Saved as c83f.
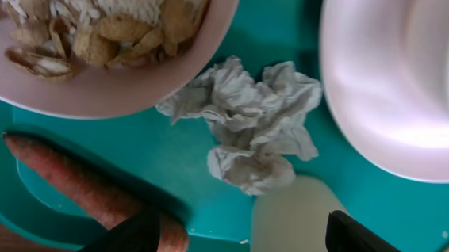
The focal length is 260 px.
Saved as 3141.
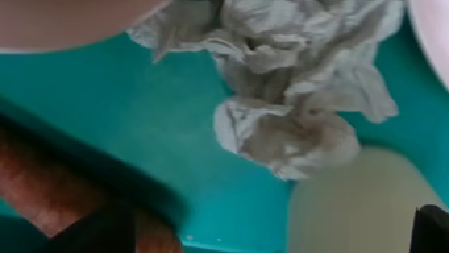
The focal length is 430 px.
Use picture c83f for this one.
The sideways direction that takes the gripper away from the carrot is right.
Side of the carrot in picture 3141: left.
